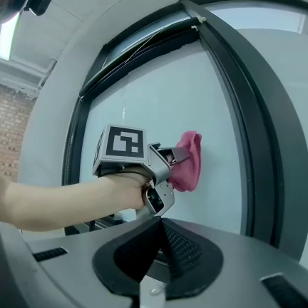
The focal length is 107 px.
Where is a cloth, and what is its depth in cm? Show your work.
Position in the image: (188, 171)
Endpoints: (182, 191), (191, 130)
Size in pixels = √((191 − 182)² + (191 − 130)²) = 62 px
Real size ≈ 14.6 cm
Depth = focal length × real size ÷ size in pixels = 107 × 14.6 ÷ 62 = 25.2 cm
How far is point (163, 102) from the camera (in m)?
0.355
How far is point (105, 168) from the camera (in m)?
0.157
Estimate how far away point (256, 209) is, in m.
0.137
